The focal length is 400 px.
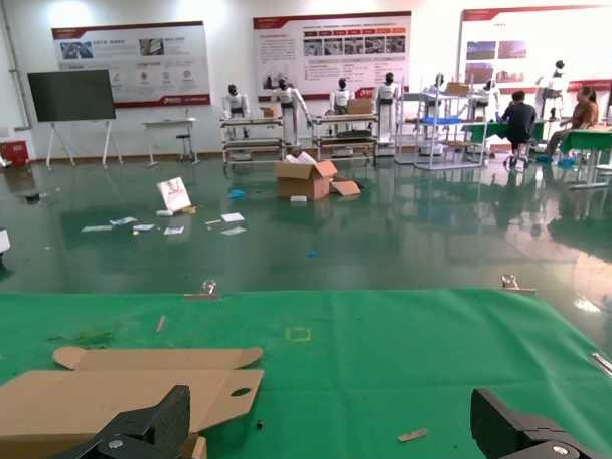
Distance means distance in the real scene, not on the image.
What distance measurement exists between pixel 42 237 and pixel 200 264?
175.1cm

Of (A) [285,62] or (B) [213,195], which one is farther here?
(A) [285,62]

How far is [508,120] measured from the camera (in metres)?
5.93

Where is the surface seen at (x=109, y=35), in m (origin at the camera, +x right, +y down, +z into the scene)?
(-3.438, -3.386, 6.815)

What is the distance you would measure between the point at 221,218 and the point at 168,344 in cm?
358.8

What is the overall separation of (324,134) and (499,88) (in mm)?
3218

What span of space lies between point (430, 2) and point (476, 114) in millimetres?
2146

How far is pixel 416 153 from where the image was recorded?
688.8 cm

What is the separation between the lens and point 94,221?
4059 mm

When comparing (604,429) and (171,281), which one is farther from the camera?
(171,281)

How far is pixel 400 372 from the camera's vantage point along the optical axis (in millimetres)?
533

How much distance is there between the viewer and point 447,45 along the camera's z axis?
6996 mm

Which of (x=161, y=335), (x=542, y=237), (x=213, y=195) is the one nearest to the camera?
(x=161, y=335)

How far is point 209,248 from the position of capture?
11.078ft

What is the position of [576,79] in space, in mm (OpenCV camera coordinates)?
(4668, -2600, 6713)

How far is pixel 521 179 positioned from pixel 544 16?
10.275ft

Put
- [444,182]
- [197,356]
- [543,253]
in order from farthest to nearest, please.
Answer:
[444,182] → [543,253] → [197,356]

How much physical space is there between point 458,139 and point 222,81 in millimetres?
4271

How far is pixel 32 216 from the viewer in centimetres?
424.5

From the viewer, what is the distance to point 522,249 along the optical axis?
329.7cm

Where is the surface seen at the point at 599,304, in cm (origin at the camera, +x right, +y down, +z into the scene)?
(184.7, 47.3, 245.1)

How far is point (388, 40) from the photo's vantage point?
22.949 feet
